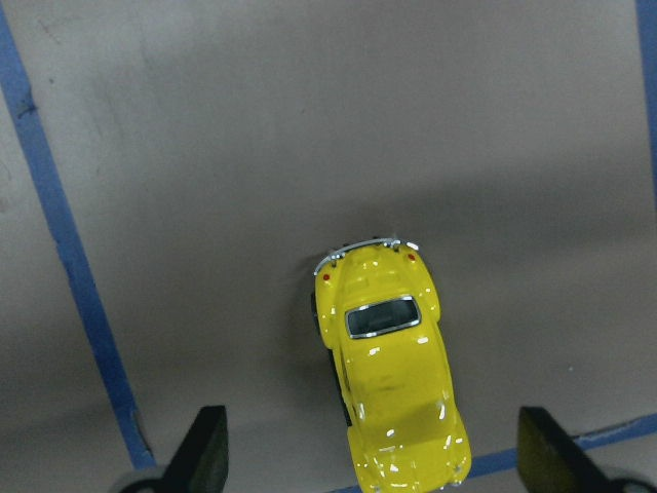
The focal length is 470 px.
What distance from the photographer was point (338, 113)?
0.590ft

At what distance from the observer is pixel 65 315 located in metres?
0.192

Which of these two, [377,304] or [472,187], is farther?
[472,187]

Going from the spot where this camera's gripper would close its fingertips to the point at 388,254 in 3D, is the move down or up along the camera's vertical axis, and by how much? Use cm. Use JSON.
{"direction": "up", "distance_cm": 5.5}

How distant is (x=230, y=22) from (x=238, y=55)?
1.2 centimetres

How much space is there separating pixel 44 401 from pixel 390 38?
0.202 m

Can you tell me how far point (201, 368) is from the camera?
19.9 centimetres

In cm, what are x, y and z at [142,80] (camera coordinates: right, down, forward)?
(-7.0, -6.1, 17.5)

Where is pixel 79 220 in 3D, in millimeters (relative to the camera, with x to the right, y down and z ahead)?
(-98, -10, 184)

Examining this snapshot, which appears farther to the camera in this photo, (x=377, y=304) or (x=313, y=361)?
(x=313, y=361)

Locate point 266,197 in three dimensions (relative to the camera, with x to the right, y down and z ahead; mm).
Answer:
(-26, -19, 185)

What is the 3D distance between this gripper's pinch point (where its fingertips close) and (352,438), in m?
0.024

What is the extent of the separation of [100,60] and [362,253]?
0.390ft

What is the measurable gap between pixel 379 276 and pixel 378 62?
80mm

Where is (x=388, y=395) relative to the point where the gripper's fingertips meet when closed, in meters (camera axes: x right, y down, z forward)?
(0.008, -0.006, 0.007)

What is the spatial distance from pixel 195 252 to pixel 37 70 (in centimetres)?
8.7

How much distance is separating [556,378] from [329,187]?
0.129m

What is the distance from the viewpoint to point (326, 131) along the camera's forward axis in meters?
0.181

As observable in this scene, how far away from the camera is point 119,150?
0.588 ft

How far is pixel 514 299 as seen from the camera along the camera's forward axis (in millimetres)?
198

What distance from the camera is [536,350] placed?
20.3cm

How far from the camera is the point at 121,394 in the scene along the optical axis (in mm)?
200

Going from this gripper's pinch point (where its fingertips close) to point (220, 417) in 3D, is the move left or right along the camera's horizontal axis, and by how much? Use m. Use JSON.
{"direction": "left", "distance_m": 0.045}

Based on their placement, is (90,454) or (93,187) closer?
(93,187)

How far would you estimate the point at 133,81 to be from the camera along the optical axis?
0.175 meters
